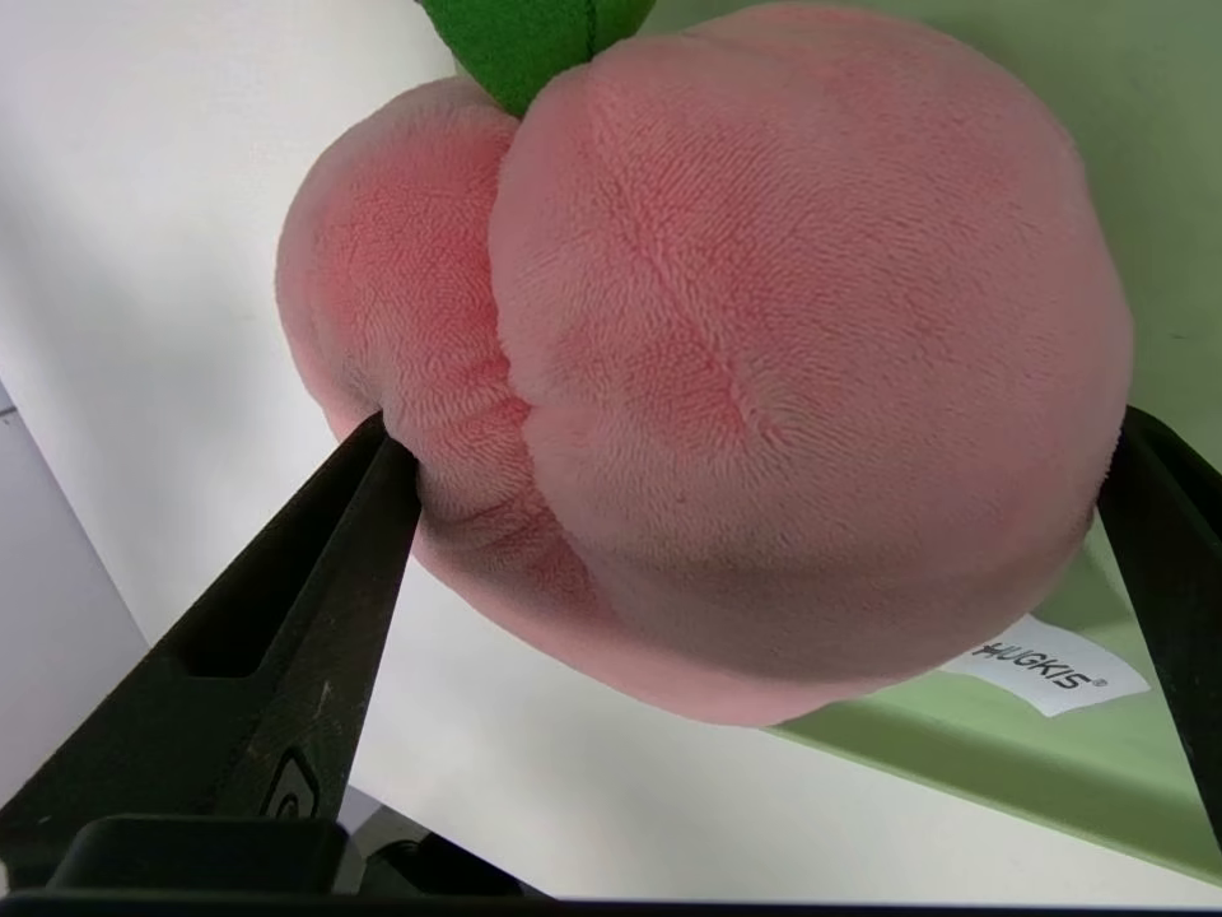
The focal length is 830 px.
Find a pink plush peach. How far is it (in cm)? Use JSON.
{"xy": [713, 307], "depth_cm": 7.1}
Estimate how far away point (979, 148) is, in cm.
7.2
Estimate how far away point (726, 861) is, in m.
0.269
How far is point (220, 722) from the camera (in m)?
0.067
